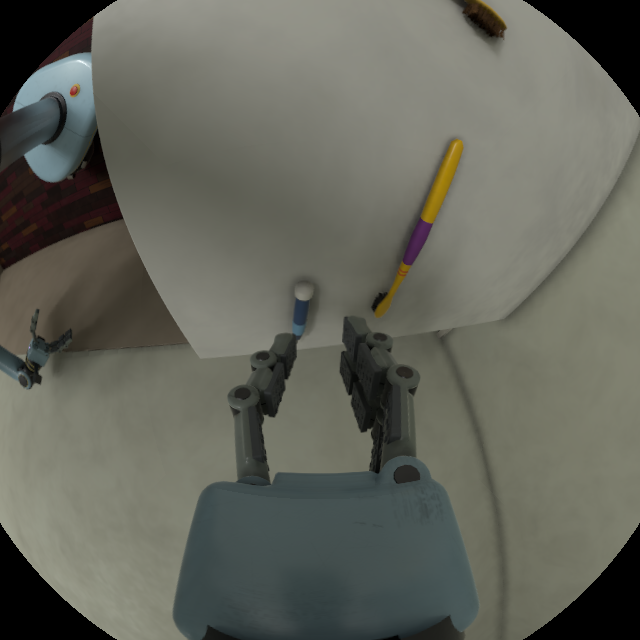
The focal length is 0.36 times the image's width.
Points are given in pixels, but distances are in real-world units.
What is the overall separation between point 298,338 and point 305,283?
82mm

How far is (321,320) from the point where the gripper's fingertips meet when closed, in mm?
108

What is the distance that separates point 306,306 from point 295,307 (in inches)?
0.43

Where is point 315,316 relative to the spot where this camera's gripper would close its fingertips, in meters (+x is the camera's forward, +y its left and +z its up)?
(0.097, 0.004, 0.024)

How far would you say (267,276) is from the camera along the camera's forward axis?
0.583 feet

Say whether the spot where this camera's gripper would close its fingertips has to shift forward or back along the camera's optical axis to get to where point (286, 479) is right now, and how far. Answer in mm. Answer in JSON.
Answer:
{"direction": "back", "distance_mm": 94}

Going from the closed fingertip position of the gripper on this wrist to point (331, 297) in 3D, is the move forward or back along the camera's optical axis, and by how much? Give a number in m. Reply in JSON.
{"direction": "forward", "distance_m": 0.075}

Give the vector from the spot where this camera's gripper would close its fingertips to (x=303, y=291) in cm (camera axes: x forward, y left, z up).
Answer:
(3.8, 1.3, 4.3)

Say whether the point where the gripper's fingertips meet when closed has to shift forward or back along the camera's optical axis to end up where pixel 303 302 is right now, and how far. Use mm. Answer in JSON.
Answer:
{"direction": "forward", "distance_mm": 49}

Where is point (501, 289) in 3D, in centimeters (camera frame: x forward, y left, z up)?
(28.5, -29.3, 4.9)

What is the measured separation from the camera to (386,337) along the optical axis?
116mm

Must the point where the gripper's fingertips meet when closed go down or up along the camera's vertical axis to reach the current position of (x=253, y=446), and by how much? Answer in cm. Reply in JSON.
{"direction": "down", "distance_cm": 2.5}

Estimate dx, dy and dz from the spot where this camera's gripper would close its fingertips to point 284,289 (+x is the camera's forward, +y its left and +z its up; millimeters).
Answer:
(51, 30, 47)

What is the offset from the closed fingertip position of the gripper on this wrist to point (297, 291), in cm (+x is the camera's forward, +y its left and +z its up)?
(3.9, 1.8, 4.4)

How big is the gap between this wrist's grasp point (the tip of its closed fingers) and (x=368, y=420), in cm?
5.4

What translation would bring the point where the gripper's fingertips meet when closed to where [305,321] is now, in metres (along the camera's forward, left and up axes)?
(0.077, 0.014, 0.019)

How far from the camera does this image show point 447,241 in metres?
0.180

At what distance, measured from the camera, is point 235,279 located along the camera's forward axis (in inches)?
6.77

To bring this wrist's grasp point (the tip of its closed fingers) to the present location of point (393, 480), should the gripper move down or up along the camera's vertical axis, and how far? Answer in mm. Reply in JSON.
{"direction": "down", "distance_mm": 22}
